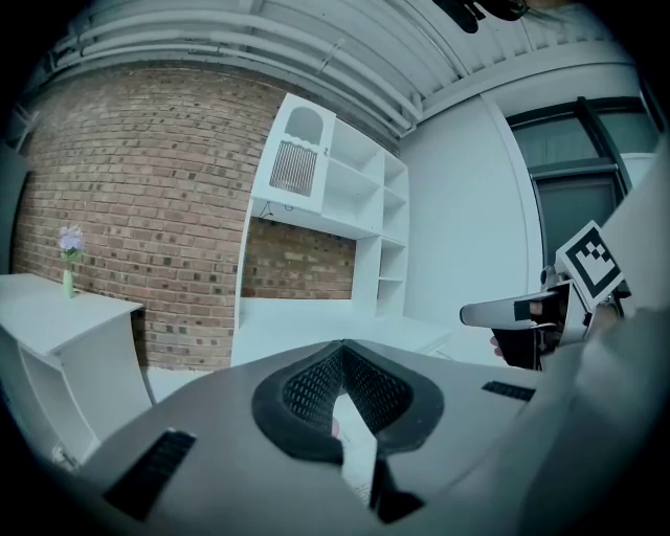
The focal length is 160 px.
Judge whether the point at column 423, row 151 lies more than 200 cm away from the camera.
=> no
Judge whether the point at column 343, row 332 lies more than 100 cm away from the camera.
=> no
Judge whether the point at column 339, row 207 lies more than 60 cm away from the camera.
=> yes
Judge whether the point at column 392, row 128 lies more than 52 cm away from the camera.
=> yes
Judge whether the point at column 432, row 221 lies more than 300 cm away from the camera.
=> no
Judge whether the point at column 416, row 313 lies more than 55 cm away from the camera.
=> yes
